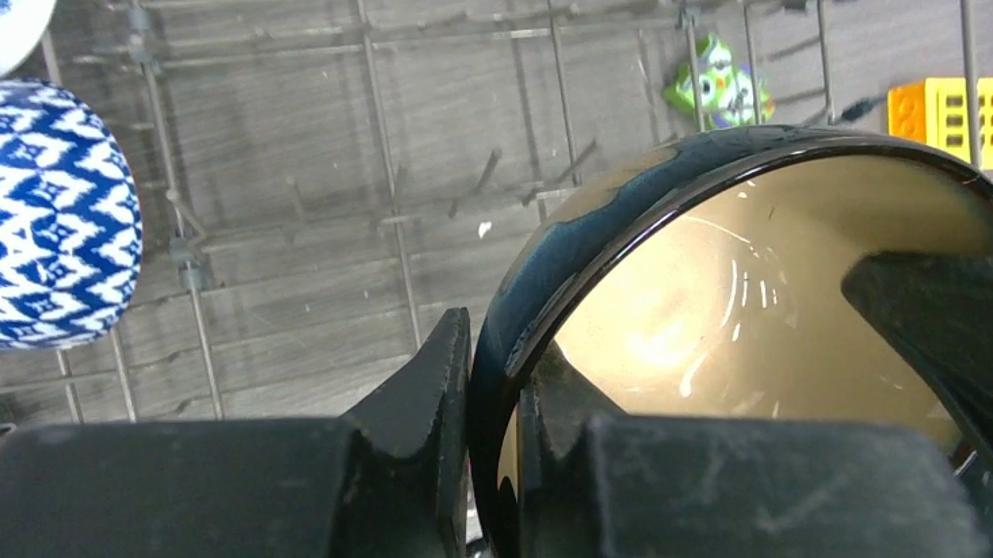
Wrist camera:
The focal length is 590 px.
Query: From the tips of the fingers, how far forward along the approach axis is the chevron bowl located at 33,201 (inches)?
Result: 2.5 inches
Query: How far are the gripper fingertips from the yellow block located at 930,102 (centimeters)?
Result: 43.2 centimeters
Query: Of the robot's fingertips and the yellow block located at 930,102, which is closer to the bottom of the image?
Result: The robot's fingertips
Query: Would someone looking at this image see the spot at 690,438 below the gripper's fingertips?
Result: Yes
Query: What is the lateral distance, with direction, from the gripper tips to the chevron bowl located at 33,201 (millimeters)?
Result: Left by 163 millimeters
